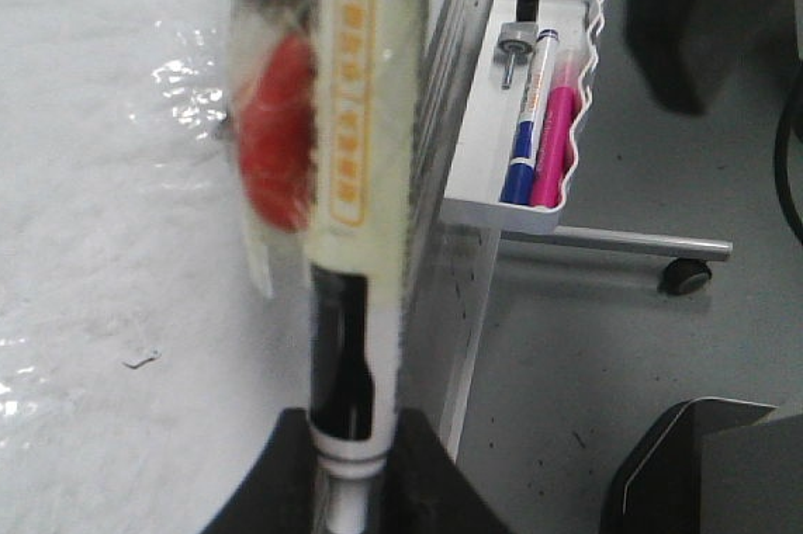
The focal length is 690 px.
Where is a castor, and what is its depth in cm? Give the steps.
Position in the image: (684, 277)
Edge pixels: (684, 259), (684, 295)
Size in pixels = 295 - 259 = 36 px
True size ~ 5.7 cm
Depth = focal length * true size / size in pixels = 690 * 5.7 / 36 = 109.2 cm
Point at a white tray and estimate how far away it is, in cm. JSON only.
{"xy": [529, 122], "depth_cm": 42.2}
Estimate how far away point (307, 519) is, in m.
0.09
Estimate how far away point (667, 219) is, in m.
1.12
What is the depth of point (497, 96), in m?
0.45
